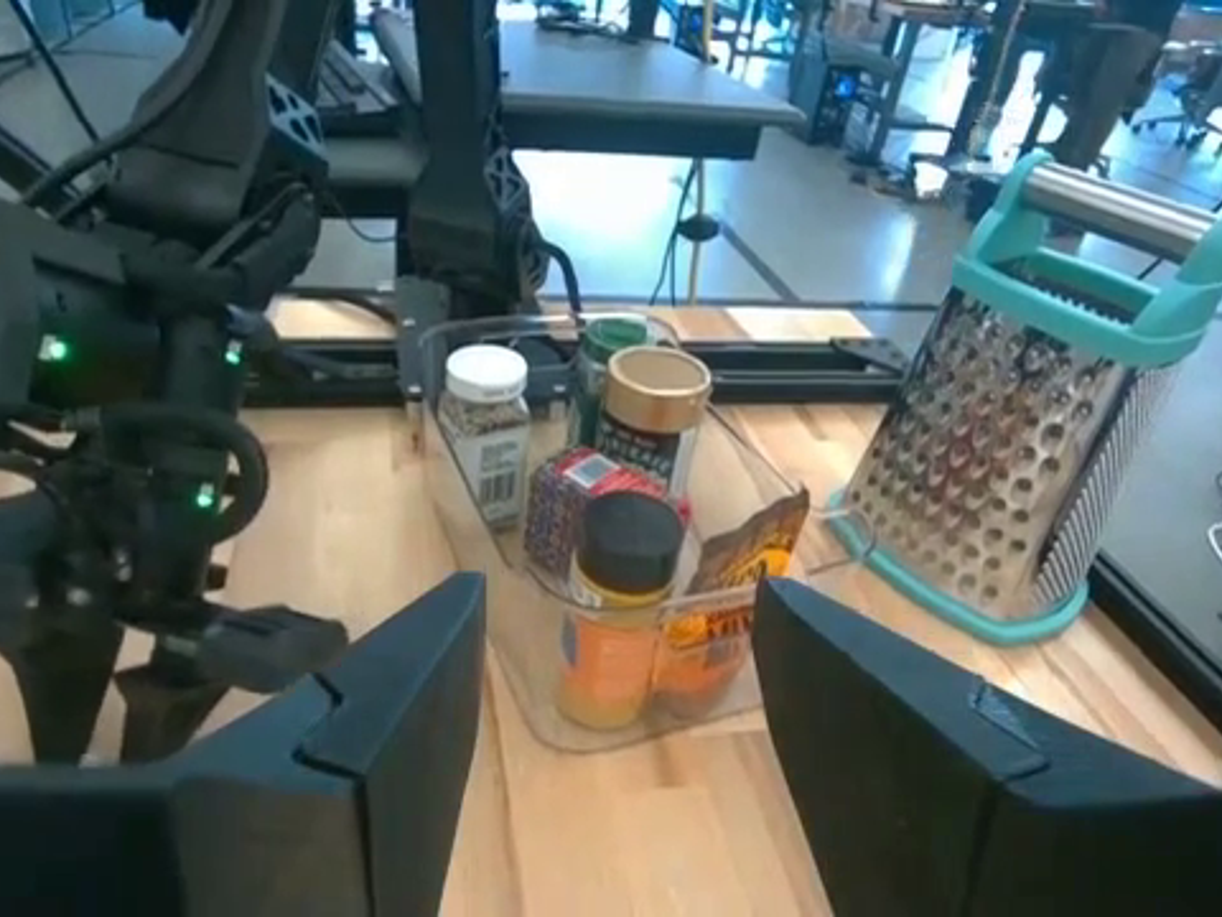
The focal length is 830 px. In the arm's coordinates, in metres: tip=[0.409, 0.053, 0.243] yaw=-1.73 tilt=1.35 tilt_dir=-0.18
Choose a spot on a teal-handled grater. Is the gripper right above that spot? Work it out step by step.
Teal-handled grater: at (1024, 406)
Spot straight below the gripper: below the picture
Gap right in the picture ≈ 0.248 m
Gap up in the picture ≈ 0.303 m
Picture right, in the arm's axes = (cos(yaw), sin(yaw)) = (cos(-1.73), sin(-1.73)) = (-0.159, -0.987)
Picture up, in the arm's axes = (-sin(yaw), cos(yaw)) = (0.987, -0.159)
Move = gap right × picture right + gap up × picture up = 0.248 × (-0.159, -0.987) + 0.303 × (0.987, -0.159) = (0.260, -0.293) m
Target = tip + move = (0.409, 0.053) + (0.260, -0.293) = (0.669, -0.240) m
Length of the move = √(0.260² + (-0.293)²) = 0.392 m
Lined up (within 0.02 m)? 0.392 ≥ 0.02, so no
